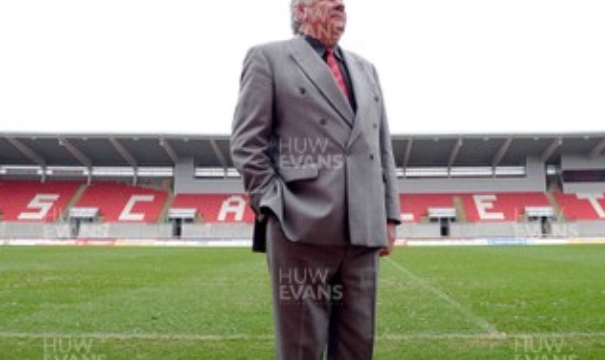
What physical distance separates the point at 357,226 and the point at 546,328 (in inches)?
163

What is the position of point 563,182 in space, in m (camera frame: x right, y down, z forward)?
(22.33, 0.27, 43.10)

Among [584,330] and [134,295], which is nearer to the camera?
[584,330]

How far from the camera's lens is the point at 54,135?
39958mm

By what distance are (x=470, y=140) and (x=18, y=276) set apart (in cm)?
3501

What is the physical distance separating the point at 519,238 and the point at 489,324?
34216mm

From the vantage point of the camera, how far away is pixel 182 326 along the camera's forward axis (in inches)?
226

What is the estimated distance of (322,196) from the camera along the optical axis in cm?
227

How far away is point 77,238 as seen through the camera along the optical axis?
38.9 m

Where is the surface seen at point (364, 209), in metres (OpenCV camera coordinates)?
(0.28, 0.13, 2.29)

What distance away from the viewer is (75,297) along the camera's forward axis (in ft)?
27.0

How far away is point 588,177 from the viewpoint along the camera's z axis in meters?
42.8

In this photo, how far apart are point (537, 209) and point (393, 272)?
106 ft

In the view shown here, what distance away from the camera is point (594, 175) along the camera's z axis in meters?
42.7

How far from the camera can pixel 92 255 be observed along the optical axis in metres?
21.2

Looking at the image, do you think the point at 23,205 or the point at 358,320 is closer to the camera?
the point at 358,320

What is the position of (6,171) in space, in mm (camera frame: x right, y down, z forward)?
(-26016, -688, 46931)

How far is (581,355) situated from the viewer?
4214mm

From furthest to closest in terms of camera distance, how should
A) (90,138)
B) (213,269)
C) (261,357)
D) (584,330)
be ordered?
(90,138), (213,269), (584,330), (261,357)

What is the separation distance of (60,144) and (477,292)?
1575 inches

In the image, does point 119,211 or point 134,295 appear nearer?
point 134,295

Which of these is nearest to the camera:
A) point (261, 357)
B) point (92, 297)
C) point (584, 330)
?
point (261, 357)

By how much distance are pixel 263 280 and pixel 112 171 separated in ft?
130
